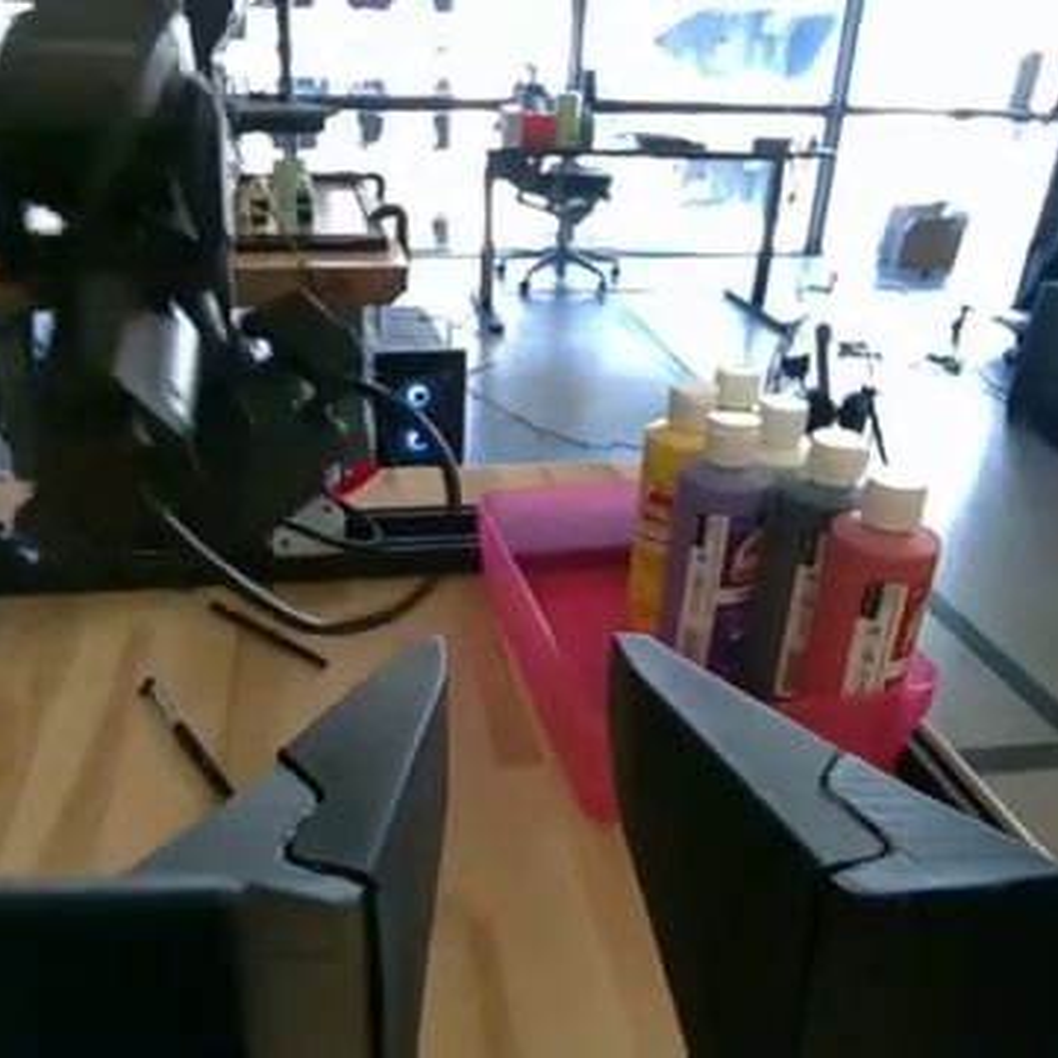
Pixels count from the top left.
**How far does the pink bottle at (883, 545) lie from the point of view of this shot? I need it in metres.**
The depth is 0.434 metres.

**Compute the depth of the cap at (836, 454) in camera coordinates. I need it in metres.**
It's about 0.473 metres away.

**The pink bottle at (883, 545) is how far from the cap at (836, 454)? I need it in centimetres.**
That's roughly 6.0 centimetres.

